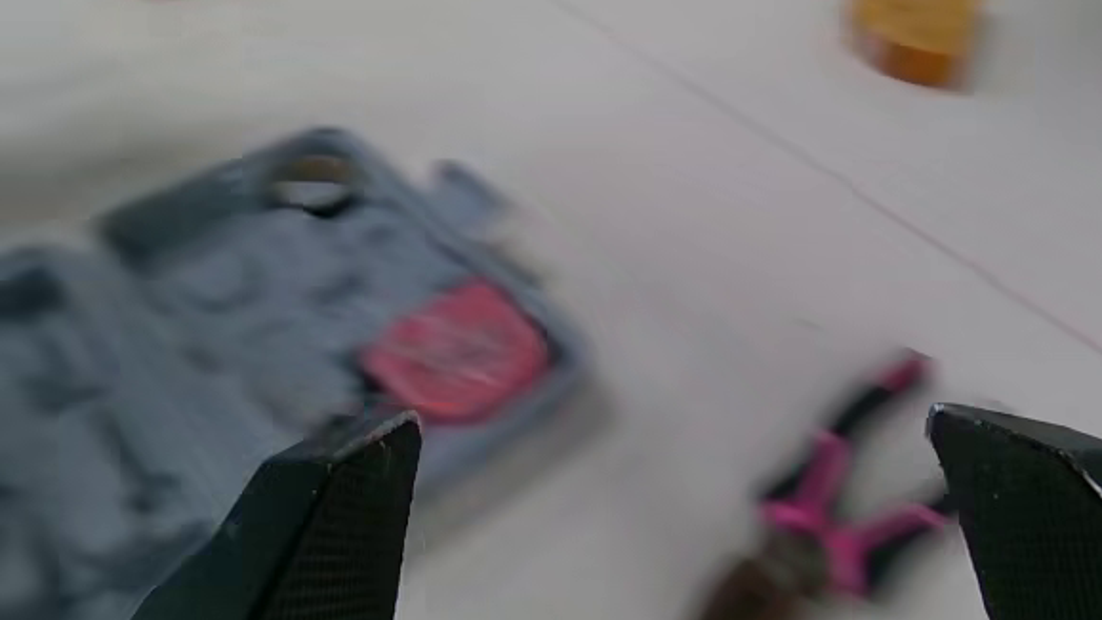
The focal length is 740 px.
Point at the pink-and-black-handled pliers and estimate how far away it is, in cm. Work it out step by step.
Position in the image: (813, 554)
Edge pixels: (772, 487), (876, 590)
Span in pixels = √((876 - 772)² + (590 - 487)²) = 146 px
Actual span ≈ 4.6 cm
Depth = focal length × actual span / span in pixels = 740 × 4.6 / 146 = 23.3 cm
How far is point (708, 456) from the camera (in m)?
0.269
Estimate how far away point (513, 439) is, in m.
0.264
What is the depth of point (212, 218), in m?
0.336
